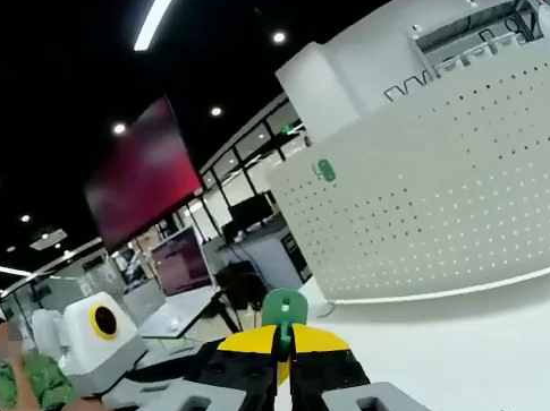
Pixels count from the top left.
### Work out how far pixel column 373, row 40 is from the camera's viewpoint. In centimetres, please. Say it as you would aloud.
Two hundred fifteen centimetres

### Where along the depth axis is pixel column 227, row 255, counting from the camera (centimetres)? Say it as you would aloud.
Two hundred eighty-six centimetres

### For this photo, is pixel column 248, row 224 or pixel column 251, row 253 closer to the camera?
Pixel column 251, row 253

